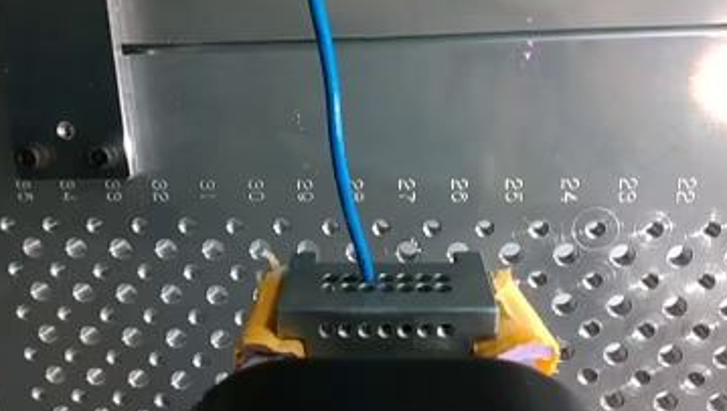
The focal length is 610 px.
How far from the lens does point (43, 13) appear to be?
233 mm

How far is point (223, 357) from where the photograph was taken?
0.263m

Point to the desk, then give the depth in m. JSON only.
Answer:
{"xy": [653, 282], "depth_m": 0.228}

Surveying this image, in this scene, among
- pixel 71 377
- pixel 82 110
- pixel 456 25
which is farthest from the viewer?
pixel 71 377

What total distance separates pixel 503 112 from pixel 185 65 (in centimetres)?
12.1

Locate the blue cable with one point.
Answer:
(335,120)

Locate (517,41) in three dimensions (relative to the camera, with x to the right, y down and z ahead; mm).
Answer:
(54, -58, 214)

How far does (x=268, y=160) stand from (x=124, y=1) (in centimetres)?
7.9

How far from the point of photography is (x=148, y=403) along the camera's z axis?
0.275 meters

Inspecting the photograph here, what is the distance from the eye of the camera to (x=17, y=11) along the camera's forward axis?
0.235 meters

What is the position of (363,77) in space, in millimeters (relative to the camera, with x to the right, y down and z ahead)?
(0, -47, 225)

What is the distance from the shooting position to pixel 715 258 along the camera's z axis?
0.729ft

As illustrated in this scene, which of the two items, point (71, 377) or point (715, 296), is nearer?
point (715, 296)

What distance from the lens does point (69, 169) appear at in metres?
0.246

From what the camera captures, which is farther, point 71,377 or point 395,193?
point 71,377

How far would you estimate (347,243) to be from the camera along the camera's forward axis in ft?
0.795

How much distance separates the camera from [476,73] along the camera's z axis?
21.9 centimetres

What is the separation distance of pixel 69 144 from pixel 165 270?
0.062m
